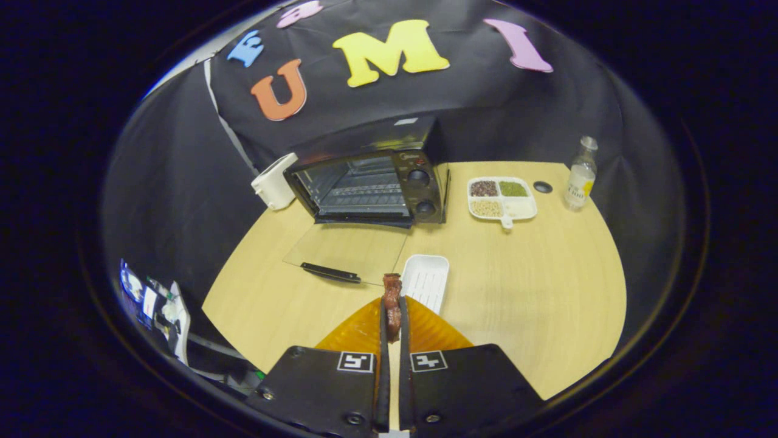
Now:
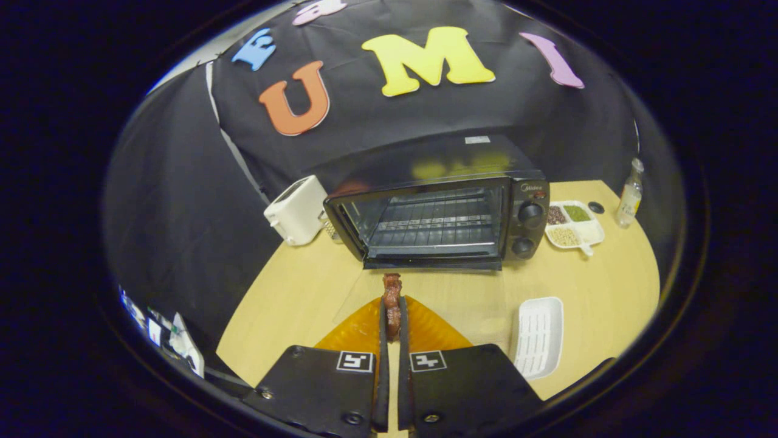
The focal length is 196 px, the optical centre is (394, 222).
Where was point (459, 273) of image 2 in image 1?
[380, 229]
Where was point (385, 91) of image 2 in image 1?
[350, 83]
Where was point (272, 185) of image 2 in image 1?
[262, 162]
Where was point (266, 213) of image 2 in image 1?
[253, 183]
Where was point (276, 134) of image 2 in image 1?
[265, 119]
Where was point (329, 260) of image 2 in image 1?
[297, 220]
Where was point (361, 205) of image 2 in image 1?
[313, 174]
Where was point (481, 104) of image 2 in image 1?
[434, 89]
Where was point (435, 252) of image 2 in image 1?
[363, 211]
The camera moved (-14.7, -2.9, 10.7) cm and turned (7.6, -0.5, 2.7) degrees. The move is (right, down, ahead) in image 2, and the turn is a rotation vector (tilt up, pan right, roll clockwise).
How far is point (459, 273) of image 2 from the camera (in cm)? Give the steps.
Match in image 1: (380, 229)
Lens distortion: too large to triangulate
Depth by eye ≈ 34.1 cm
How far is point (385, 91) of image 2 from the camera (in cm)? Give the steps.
Match in image 1: (350, 83)
Lens distortion: too large to triangulate
Depth by eye ≈ 46.8 cm
